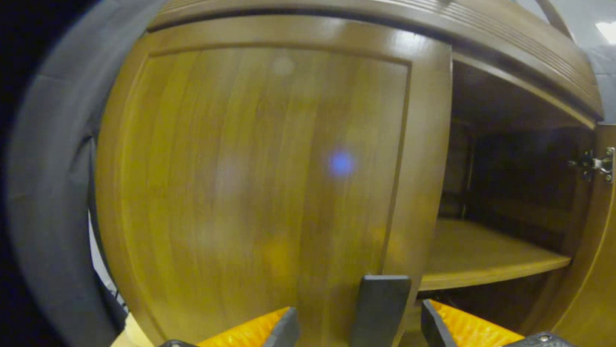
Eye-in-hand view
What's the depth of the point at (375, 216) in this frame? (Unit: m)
0.146 m from the camera.
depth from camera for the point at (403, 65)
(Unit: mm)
The point at (403, 65) sits about 142 mm away.
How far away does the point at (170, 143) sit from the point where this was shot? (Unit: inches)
About 5.6 in from the camera.
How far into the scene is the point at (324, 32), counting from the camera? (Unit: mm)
It's roughly 140 mm from the lens.
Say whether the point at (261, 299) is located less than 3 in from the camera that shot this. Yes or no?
no
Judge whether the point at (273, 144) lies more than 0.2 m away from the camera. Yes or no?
no
